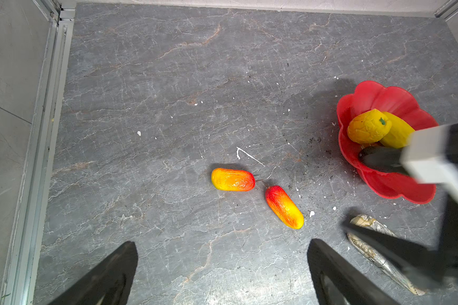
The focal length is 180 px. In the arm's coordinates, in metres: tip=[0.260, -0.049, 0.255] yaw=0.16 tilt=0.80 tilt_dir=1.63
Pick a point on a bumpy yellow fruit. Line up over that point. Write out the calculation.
Bumpy yellow fruit: pixel (369, 127)
Spot straight below the gripper: (207, 227)
Offset right in the image ≈ 0.311 m
Offset up in the image ≈ 0.171 m
Image right, in the arm's axes = (cos(yaw), sin(yaw)) = (cos(0.16), sin(0.16)) = (0.987, 0.159)
Image up, in the arm's axes = (-sin(yaw), cos(yaw)) = (-0.159, 0.987)
Move = offset right * image right + offset up * image up = 0.311 * (0.987, 0.159) + 0.171 * (-0.159, 0.987) = (0.280, 0.218) m
New position = tip + move = (0.260, -0.049) + (0.280, 0.218) = (0.540, 0.169) m
Length of the move = sqrt(0.280^2 + 0.218^2) = 0.355 m
Already lined up (within 0.02 m)? 0.355 >= 0.02, so no
